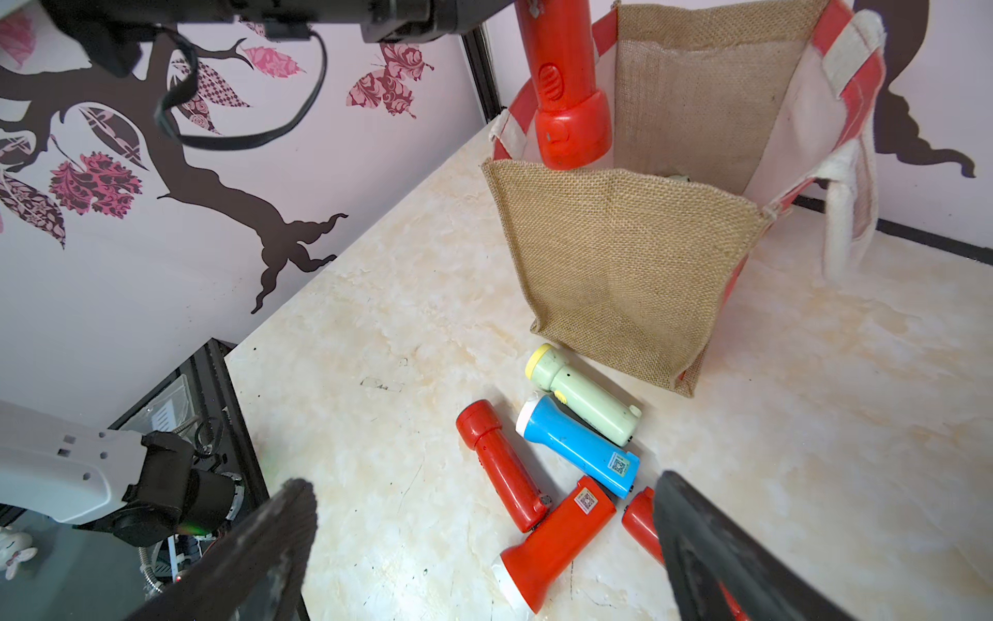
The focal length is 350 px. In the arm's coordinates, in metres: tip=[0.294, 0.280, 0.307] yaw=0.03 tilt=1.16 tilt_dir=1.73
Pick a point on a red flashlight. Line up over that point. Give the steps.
Red flashlight: at (477, 423)
Going straight down, the gripper lands at: (576, 570)
Error right in the picture ≈ -0.081 m
Error up in the picture ≈ 0.116 m
Picture right, in the arm's axes = (cos(yaw), sin(yaw)) = (cos(0.03), sin(0.03)) = (1.000, 0.030)
Picture up, in the arm's axes = (-sin(yaw), cos(yaw)) = (-0.030, 1.000)
Move = error right × picture right + error up × picture up = -0.081 × (1.000, 0.030) + 0.116 × (-0.030, 1.000) = (-0.084, 0.114) m
Goal = tip + move = (0.294, 0.280) + (-0.084, 0.114) = (0.210, 0.394) m
Distance to move = √((-0.084)² + 0.114²) = 0.142 m
Lined up to begin with (within 0.02 m)? 0.142 ≥ 0.02, so no
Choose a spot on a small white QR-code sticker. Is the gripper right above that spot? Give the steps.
Small white QR-code sticker: at (587, 501)
Going straight down, the gripper lands at: (576, 570)
Error right in the picture ≈ 0.020 m
Error up in the picture ≈ 0.045 m
Picture right, in the arm's axes = (cos(yaw), sin(yaw)) = (cos(0.03), sin(0.03)) = (1.000, 0.030)
Picture up, in the arm's axes = (-sin(yaw), cos(yaw)) = (-0.030, 1.000)
Move = error right × picture right + error up × picture up = 0.020 × (1.000, 0.030) + 0.045 × (-0.030, 1.000) = (0.019, 0.046) m
Goal = tip + move = (0.294, 0.280) + (0.019, 0.046) = (0.313, 0.326) m
Distance to move = √(0.019² + 0.046²) = 0.050 m
Lined up (within 0.02 m)? 0.050 ≥ 0.02, so no
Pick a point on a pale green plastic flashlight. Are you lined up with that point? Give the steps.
Pale green plastic flashlight: at (612, 417)
Going straight down, the gripper lands at: (576, 570)
Error right in the picture ≈ 0.055 m
Error up in the picture ≈ 0.111 m
Picture right, in the arm's axes = (cos(yaw), sin(yaw)) = (cos(0.03), sin(0.03)) = (1.000, 0.030)
Picture up, in the arm's axes = (-sin(yaw), cos(yaw)) = (-0.030, 1.000)
Move = error right × picture right + error up × picture up = 0.055 × (1.000, 0.030) + 0.111 × (-0.030, 1.000) = (0.052, 0.113) m
Goal = tip + move = (0.294, 0.280) + (0.052, 0.113) = (0.346, 0.393) m
Distance to move = √(0.052² + 0.113²) = 0.124 m
Lined up (within 0.02 m)? 0.124 ≥ 0.02, so no
